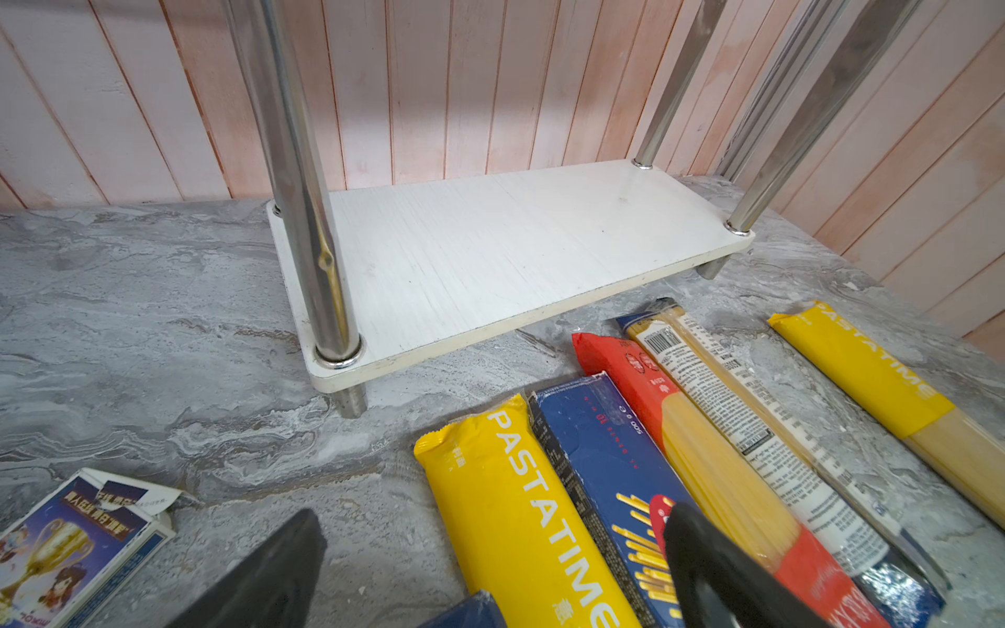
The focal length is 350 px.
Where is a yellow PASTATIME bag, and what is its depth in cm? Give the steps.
Position in the image: (528, 554)
Opposite edges: (460, 567), (574, 509)
Size in the image = √((574 − 460)² + (567 − 509)²) = 128 px
Actual size ≈ 7.4 cm
Distance from the camera = focal length × actual size / size in the image = 350 × 7.4 / 128 = 20.2 cm
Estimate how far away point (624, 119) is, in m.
0.60
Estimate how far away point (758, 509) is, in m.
0.24
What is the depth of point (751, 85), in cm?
65.7
